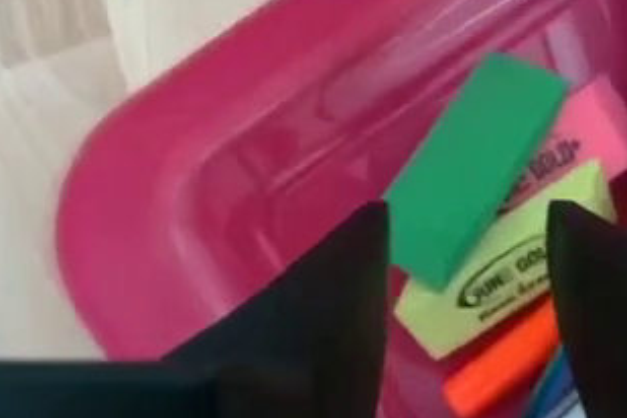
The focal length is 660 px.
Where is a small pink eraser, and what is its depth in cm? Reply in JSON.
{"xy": [595, 132], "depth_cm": 13.6}
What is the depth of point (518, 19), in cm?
14.7
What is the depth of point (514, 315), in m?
0.134
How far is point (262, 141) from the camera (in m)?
0.146
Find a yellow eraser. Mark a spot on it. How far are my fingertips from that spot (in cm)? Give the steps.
Where the fingertips would meet: at (468, 224), depth ≈ 10.9 cm
Yellow eraser: at (502, 281), depth ≈ 12.9 cm
Forward = object depth - fingertip depth = 12.9 - 10.9 = 2.0 cm
Right of the fingertips ≈ 0.9 cm
Down from the fingertips ≈ 1.4 cm
Straight-line distance = √(forward² + right² + down²) = √(2.0² + 0.9² + 1.4²) = 2.6 cm
